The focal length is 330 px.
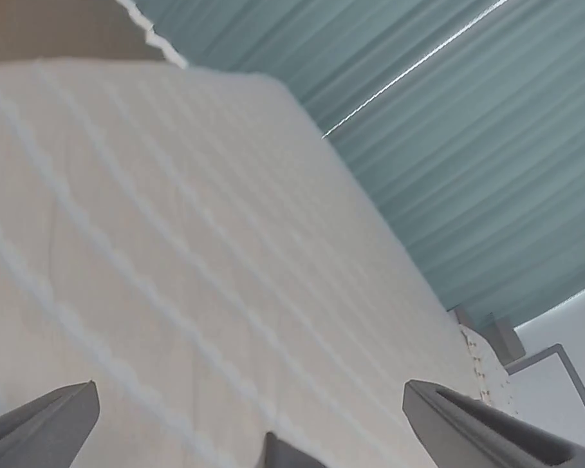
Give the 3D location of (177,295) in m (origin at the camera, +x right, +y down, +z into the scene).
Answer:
(-0.106, 0.057, 0.296)

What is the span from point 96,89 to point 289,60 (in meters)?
1.444

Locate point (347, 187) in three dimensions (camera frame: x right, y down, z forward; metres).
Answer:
(0.198, -0.168, 1.199)

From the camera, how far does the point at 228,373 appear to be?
0.299 m

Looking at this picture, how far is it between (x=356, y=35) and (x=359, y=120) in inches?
16.42

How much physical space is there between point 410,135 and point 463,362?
108.7cm

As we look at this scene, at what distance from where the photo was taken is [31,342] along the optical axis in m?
0.167

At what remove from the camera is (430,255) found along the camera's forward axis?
1880 mm

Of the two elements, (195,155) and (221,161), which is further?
(221,161)

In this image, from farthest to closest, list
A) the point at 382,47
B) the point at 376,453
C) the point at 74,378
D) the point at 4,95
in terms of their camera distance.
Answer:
the point at 382,47 → the point at 376,453 → the point at 4,95 → the point at 74,378

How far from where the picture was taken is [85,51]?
1.074 metres

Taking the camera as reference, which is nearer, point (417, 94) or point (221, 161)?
point (221, 161)

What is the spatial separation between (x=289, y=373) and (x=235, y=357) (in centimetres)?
8.7

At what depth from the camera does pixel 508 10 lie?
1252 millimetres

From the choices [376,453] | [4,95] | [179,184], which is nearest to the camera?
[4,95]

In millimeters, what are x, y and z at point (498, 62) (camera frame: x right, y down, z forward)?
(1007, -806, 1371)

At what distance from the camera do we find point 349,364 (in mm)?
499

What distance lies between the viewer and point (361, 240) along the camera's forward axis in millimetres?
928

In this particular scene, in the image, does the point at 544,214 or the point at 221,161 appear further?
the point at 544,214

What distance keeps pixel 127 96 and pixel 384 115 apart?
4.784 feet

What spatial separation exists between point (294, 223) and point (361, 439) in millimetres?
371

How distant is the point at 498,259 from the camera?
180.2 cm

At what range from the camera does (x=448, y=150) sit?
1613 millimetres
